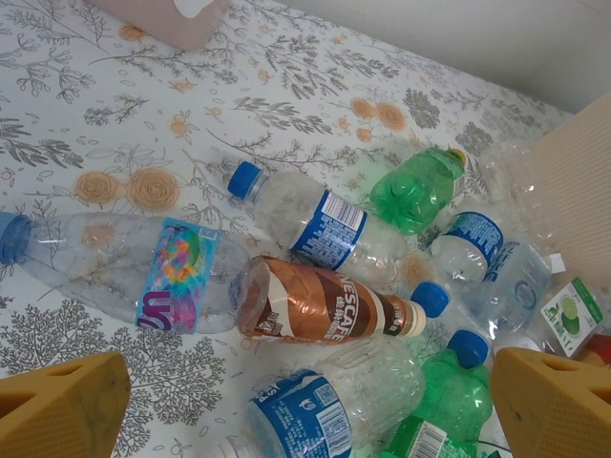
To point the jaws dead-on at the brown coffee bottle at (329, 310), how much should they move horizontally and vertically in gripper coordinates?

Move 16mm right and 92mm down.

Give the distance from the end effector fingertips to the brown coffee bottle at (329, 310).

172mm in a straight line.

